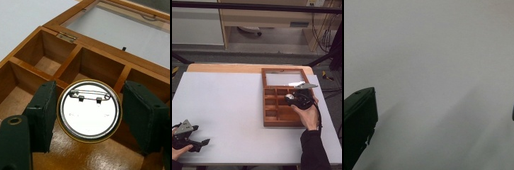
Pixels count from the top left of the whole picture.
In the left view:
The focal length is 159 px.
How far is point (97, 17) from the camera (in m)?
0.304
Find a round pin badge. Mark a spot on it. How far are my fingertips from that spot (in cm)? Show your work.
Where the fingertips would meet: pixel (88, 91), depth ≈ 11.2 cm
Round pin badge: pixel (89, 110), depth ≈ 8.9 cm
Forward = object depth - fingertip depth = 8.9 - 11.2 = -2.3 cm
Right of the fingertips ≈ -0.1 cm
Down from the fingertips ≈ 0.9 cm
Straight-line distance = √(forward² + right² + down²) = √((-2.3)² + (-0.1)² + 0.9²) = 2.5 cm
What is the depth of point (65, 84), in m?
0.167
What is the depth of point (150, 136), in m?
0.069
